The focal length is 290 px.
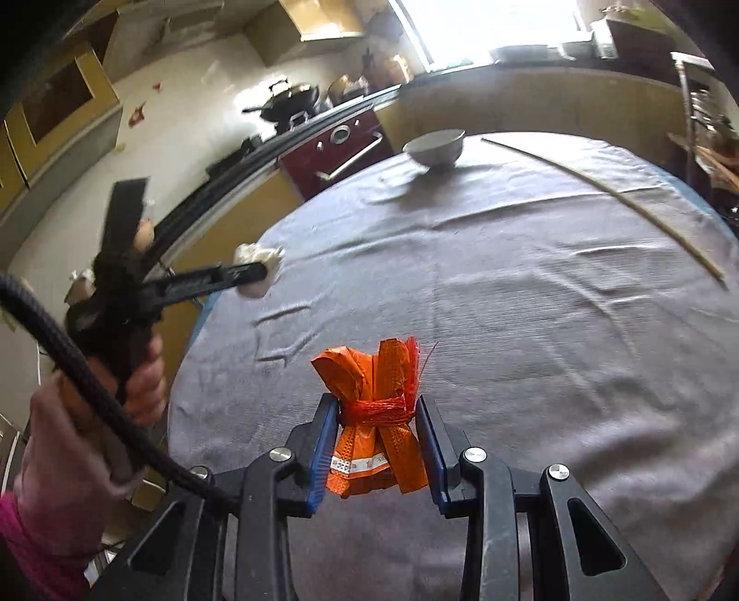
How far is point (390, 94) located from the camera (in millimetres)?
1029

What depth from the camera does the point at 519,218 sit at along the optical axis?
0.279m

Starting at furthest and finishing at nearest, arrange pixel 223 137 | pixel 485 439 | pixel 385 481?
1. pixel 223 137
2. pixel 485 439
3. pixel 385 481

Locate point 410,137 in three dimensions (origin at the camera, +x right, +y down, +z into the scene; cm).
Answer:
(18.6, -95.6, 120.9)

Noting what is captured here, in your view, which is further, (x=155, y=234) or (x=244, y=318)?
(x=155, y=234)

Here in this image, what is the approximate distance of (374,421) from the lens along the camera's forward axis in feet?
0.368

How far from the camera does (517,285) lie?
0.224 meters

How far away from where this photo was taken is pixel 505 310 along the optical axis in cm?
21.4

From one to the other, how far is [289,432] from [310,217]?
0.452 meters

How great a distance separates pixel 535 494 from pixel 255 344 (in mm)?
334

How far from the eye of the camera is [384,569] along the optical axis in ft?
0.413

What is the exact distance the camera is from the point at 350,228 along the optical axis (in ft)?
1.404

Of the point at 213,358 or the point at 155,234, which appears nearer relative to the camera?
the point at 213,358

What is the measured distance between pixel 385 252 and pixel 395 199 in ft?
0.512

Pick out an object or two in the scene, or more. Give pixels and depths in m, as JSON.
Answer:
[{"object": "bundled orange wrapper", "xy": [377, 416], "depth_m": 0.111}]

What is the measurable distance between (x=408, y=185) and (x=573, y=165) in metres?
0.291

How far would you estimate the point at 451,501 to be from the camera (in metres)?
0.065

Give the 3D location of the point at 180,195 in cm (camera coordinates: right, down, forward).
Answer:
(-81.2, -54.6, 89.3)
